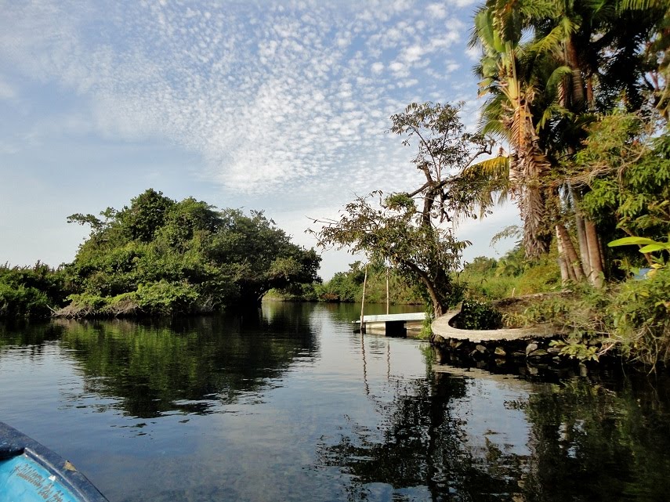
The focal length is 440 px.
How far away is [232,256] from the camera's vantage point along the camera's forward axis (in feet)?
139

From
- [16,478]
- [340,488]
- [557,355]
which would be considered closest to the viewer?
[16,478]

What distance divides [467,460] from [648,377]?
7.83 metres

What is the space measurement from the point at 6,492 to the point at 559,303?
12.5 metres

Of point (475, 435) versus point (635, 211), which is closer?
point (475, 435)

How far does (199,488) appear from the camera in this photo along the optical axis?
5.07 metres

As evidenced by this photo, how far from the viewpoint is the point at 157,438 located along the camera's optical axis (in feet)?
21.9

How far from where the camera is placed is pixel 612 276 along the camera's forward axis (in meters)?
15.4

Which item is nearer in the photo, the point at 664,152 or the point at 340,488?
the point at 340,488

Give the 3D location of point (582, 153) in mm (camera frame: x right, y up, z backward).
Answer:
(7241, 2841, -12758)

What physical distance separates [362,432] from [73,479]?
16.0 ft

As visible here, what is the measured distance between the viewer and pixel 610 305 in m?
10.6

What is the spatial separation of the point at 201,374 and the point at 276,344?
6.97 metres

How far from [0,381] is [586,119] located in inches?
735

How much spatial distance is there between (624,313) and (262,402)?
809 cm

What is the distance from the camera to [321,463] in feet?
19.2

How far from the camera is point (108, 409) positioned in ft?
27.0

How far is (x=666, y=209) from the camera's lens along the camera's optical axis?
447 inches

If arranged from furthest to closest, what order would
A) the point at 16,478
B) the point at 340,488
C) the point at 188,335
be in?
the point at 188,335 → the point at 340,488 → the point at 16,478

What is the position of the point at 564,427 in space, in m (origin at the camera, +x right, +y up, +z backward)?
(3.79, -2.91, -7.20)

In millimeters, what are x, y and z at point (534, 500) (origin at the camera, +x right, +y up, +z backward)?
(2172, -2720, -4762)

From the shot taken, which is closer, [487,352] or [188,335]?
[487,352]

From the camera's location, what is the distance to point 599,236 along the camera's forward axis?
15930 millimetres
